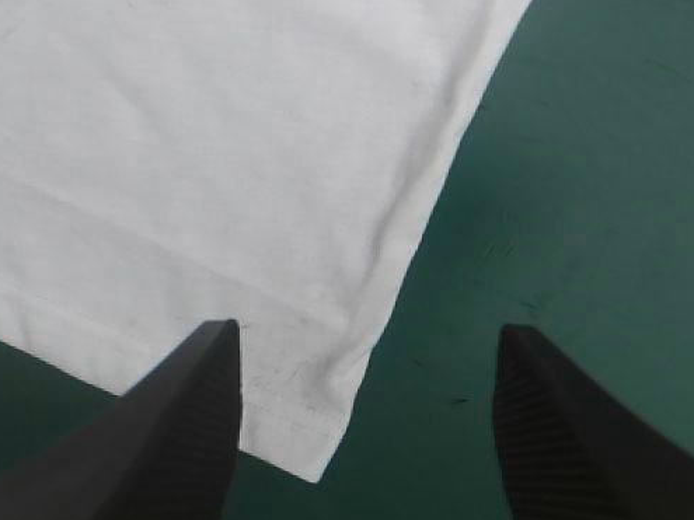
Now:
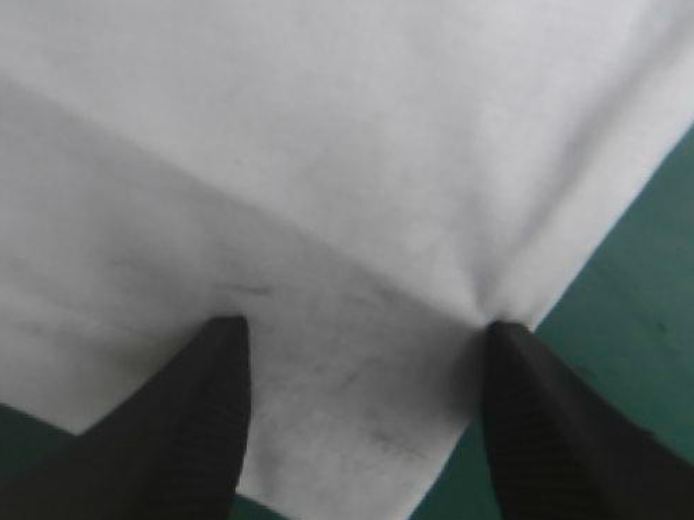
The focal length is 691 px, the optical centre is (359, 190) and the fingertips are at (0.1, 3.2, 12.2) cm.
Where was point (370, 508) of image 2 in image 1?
[308, 451]
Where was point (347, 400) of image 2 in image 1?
[292, 387]
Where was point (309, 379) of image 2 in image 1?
[272, 378]
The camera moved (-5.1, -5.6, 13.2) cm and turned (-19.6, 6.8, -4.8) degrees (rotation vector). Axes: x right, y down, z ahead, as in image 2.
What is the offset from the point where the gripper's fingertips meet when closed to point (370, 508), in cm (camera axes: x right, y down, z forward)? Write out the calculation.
In image 1: (308, 451)
Lens distortion: small
Without the rotation = (308, 451) rotated by (19.6, -6.8, 4.8) degrees = (219, 197)
Shift in y = 197 − 508 = -311 px
Pixels from centre = 197 − 190 = 7 px
Depth = (focal length × move down − pixels from centre × move ahead) ÷ shift = (691 × (-5.6) − 7 × 13.2) ÷ (-311) = (-3869.6 − 92.4) ÷ (-311) = -3962 ÷ (-311) = 12.7 cm
Right of the camera = (x − centre x) × depth ÷ focal length = (370 − 359) × 12.7 ÷ 691 = 0.2 cm
Down from the camera = (y − centre y) × depth ÷ focal length = (508 − 190) × 12.7 ÷ 691 = 5.8 cm
Offset = (right, down, depth) − fingertips = (0.2, 5.8, 12.7) − (0.1, 3.2, 12.2) = (0.1, 2.6, 0.5) cm
Between the fingers? no
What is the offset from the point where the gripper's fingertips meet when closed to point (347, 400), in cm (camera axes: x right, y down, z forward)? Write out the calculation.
In image 1: (292, 387)
Lens distortion: small
Without the rotation = (292, 387) rotated by (19.6, -6.8, 4.8) degrees = (205, 137)
Shift in y = 137 − 400 = -263 px
Pixels from centre = 137 − 190 = -53 px
Depth = (focal length × move down − pixels from centre × move ahead) ÷ shift = (691 × (-5.6) − (-53) × 13.2) ÷ (-263) = (-3869.6 − (-699.6)) ÷ (-263) = -3170 ÷ (-263) = 12.1 cm
Right of the camera = (x − centre x) × depth ÷ focal length = (347 − 359) × 12.1 ÷ 691 = -0.2 cm
Down from the camera = (y − centre y) × depth ÷ focal length = (400 − 190) × 12.1 ÷ 691 = 3.7 cm
Offset = (right, down, depth) − fingertips = (-0.2, 3.7, 12.1) − (0.1, 3.2, 12.2) = (-0.3, 0.5, -0.1) cm
Between the fingers? yes
